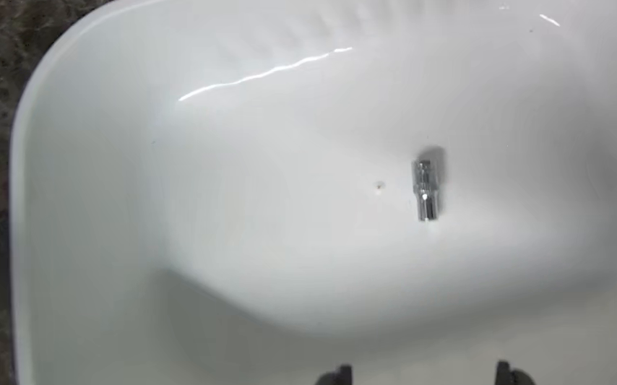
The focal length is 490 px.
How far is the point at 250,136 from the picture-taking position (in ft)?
0.808

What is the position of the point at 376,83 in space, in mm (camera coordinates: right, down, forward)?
(33, -49, 229)

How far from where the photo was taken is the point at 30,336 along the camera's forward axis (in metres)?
0.195

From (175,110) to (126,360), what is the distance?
10.3cm

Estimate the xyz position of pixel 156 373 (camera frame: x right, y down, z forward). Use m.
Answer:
(-0.058, 0.067, 0.233)

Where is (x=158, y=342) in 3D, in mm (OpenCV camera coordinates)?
(-60, 57, 239)

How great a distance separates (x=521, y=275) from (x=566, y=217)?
31 mm

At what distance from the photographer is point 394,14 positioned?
0.219 meters

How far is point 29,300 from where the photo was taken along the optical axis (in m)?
0.196

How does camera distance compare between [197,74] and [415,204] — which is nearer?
[415,204]

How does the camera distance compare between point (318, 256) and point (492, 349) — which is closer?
point (492, 349)

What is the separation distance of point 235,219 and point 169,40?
8.1 centimetres

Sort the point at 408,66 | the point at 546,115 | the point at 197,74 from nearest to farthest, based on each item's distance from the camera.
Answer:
1. the point at 546,115
2. the point at 408,66
3. the point at 197,74

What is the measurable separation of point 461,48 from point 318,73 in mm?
70

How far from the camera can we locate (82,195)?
219mm

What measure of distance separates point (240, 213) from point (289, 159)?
1.28 inches

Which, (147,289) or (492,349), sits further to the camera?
(147,289)

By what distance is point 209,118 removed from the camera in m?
0.253

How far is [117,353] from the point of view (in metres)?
0.220

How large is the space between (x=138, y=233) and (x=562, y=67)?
0.669 feet

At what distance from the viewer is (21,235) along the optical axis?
0.200m

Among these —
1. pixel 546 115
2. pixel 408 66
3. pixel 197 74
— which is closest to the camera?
pixel 546 115

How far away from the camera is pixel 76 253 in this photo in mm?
214
